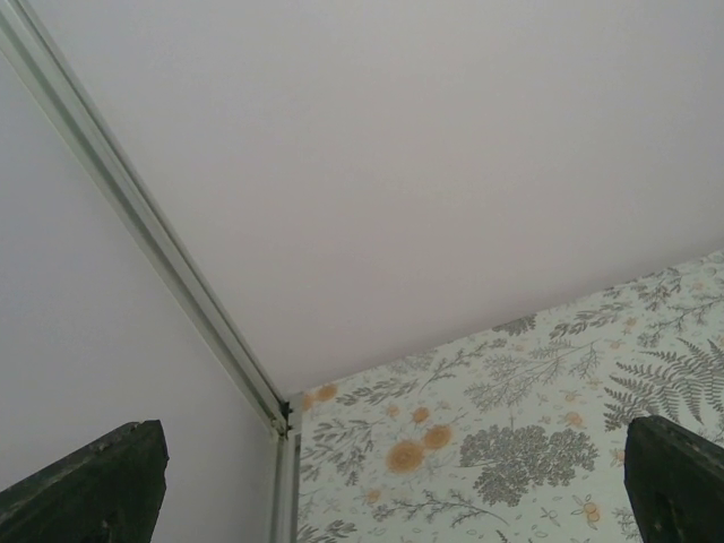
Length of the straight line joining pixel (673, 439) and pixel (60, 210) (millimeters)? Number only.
475
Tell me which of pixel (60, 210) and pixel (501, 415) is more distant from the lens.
pixel (501, 415)
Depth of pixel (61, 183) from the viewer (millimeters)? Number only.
441
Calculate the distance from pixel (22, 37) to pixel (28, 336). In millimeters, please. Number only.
269
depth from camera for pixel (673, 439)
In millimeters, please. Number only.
77
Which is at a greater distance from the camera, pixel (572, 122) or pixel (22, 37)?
pixel (572, 122)
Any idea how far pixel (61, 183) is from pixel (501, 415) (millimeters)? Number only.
481
